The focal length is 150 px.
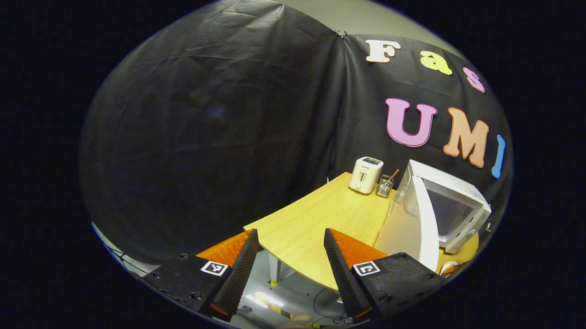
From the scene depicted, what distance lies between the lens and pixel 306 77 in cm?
60.0

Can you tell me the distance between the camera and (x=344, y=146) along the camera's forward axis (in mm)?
932

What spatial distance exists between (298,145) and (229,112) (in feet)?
1.28

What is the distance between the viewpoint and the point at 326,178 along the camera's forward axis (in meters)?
1.05

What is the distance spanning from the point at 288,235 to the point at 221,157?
0.35 meters

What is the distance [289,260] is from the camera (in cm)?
28.5

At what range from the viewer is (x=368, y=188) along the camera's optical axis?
627mm

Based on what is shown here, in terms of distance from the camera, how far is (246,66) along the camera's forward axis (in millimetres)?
385

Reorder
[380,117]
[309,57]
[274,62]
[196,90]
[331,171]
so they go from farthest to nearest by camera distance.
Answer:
[331,171], [380,117], [309,57], [274,62], [196,90]

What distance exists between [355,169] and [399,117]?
48.0 cm

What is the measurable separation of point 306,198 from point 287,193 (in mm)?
235

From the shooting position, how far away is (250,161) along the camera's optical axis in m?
0.55

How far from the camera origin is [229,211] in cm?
54.6

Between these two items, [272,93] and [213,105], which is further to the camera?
[272,93]

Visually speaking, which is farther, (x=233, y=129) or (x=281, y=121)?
(x=281, y=121)

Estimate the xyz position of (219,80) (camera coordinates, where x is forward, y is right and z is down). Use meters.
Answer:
(0.350, -0.240, -0.322)

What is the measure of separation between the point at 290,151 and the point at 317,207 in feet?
1.08

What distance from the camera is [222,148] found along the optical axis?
1.471 feet

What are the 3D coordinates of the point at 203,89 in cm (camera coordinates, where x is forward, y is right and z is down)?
(33.2, -27.9, -27.7)

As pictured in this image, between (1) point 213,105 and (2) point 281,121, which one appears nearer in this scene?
(1) point 213,105

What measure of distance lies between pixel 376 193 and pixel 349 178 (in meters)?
0.20

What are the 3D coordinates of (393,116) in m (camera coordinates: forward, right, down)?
(0.679, 0.607, -0.350)

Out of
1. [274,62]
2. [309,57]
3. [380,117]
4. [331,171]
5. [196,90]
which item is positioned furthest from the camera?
[331,171]
